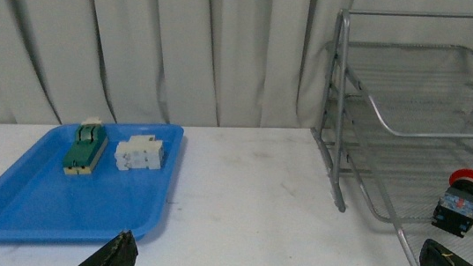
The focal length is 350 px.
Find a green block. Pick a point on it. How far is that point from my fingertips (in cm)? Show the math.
Where the fingertips would meet: at (271, 236), depth ≈ 10.2 cm
Green block: at (84, 146), depth ≈ 63.0 cm
Ahead = object depth − fingertip depth = 63.0 − 10.2 = 52.8 cm
Right of the fingertips ≈ -29.0 cm
Down from the fingertips ≈ -4.9 cm
Straight-line distance = √(ahead² + right² + down²) = √(52.8² + (-29.0)² + (-4.9)²) = 60.4 cm
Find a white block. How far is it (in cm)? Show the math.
Location: (140, 153)
Edges: (115, 153), (163, 151)
Apparent size = √((163 − 115)² + (153 − 151)²) = 48 px
Real size ≈ 8.1 cm
Depth = focal length × real size ÷ apparent size = 350 × 8.1 ÷ 48 = 59.1 cm
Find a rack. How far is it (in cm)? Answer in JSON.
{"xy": [338, 130], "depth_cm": 55.7}
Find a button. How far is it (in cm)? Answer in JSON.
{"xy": [460, 204], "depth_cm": 35.5}
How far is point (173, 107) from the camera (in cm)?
72.9
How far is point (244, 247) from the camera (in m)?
0.463
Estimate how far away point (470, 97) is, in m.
0.659
